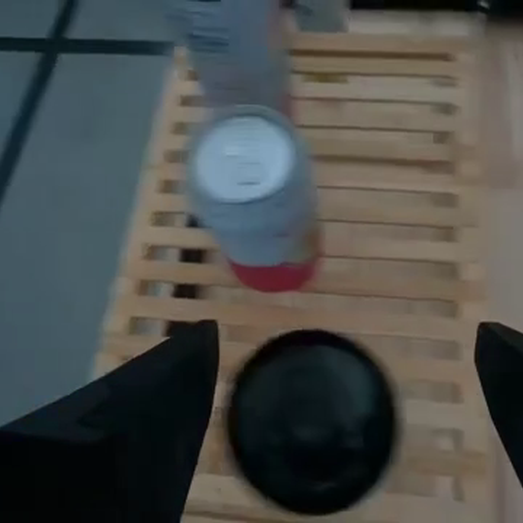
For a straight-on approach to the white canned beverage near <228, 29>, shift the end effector 5.3 cm left and 8.5 cm up.
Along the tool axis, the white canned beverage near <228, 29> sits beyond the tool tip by 15.1 cm.
